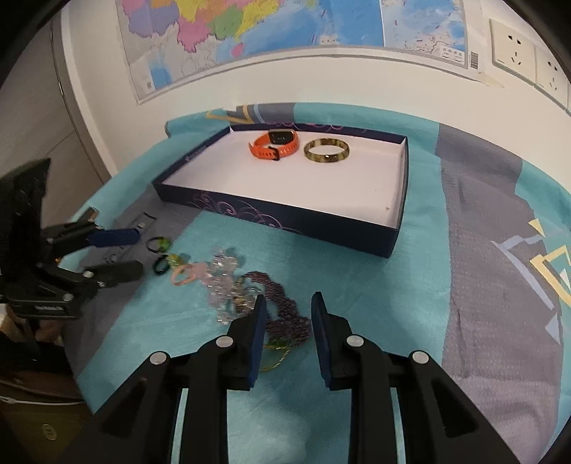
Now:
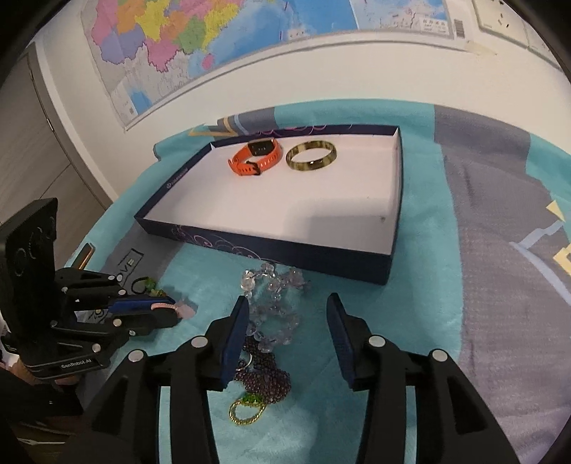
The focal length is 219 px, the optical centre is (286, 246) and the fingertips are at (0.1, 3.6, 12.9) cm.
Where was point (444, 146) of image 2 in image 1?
[443, 159]
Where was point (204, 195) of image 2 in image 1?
[223, 171]
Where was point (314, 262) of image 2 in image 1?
[328, 231]
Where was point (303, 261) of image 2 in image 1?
[319, 229]
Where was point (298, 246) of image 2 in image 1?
[318, 214]
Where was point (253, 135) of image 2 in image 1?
[273, 125]
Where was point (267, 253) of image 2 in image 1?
[290, 221]
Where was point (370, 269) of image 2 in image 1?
[378, 241]
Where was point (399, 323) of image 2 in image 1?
[397, 289]
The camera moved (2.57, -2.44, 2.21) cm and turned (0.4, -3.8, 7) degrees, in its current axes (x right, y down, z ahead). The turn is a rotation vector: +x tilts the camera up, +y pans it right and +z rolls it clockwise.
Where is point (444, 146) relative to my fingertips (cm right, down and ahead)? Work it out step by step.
Match in image 1: (443, 159)
Lens distortion: too large to triangulate
Depth ~ 19.2 cm
Right of the camera ~ 18.9 cm
Down from the camera ~ -12.1 cm
From the fingertips = (right, down, depth) - fingertips = (18.9, -12.1, 19.2) - (0.1, 3.6, 12.9) = (18.8, -15.7, 6.3) cm
Between the fingers? no
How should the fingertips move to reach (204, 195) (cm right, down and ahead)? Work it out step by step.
Match in image 1: (223, 171)
Lens distortion: small
Without the rotation = (223, 171) rotated by (-0.4, 3.8, -7) degrees = (230, 181)
Disparity in x = 230 - 204 = 26 px
Pixels from centre = 230 - 286 = -56 px
Depth = (focal length * move right - pixels from centre * move ahead) / disparity = (219 * 2.57 - (-56) * 2.21) / 26 = (562.83 - (-123.76)) / 26 = 686.59 / 26 = 26.4 cm
Right of the camera ~ -10.7 cm
Down from the camera ~ -6.7 cm
From the fingertips = (right, down, depth) - fingertips = (-10.7, -6.7, 26.4) - (0.1, 3.6, 12.9) = (-10.8, -10.3, 13.5) cm
Between the fingers? no
